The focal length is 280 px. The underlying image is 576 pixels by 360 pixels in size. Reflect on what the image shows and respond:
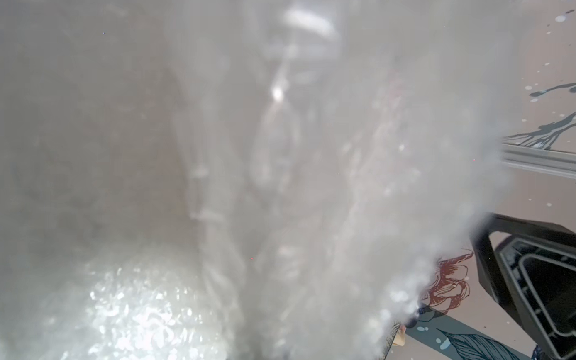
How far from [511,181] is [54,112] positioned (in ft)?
3.237

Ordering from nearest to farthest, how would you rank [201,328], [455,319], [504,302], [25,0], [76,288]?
[25,0], [76,288], [201,328], [504,302], [455,319]

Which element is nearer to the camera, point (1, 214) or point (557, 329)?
point (1, 214)

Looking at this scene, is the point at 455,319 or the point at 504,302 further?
the point at 455,319

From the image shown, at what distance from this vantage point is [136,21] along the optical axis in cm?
8.1

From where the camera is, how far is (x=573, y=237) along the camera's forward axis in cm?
19.6

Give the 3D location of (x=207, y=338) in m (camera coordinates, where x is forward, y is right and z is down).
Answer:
(0.141, -0.043, 0.079)

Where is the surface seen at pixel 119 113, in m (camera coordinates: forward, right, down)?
(0.083, -0.053, -0.020)

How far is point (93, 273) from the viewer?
8.7 centimetres

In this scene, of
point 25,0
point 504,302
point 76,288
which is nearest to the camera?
point 25,0

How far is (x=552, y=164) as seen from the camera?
0.782 meters

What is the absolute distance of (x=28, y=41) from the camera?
0.063 meters

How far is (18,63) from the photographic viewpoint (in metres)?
0.062

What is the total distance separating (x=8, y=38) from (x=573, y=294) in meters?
0.280

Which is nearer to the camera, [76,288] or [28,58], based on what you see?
[28,58]

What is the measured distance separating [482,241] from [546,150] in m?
0.780

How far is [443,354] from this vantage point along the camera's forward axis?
711 millimetres

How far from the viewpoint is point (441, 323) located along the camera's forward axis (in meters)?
0.739

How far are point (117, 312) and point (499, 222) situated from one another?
226 millimetres

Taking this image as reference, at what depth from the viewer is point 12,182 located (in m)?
0.066

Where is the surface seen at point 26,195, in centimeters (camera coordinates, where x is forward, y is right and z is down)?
(6.9, -7.2, 0.4)

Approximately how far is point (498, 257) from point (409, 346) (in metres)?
0.691

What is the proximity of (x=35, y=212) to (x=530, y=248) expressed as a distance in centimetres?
24.5
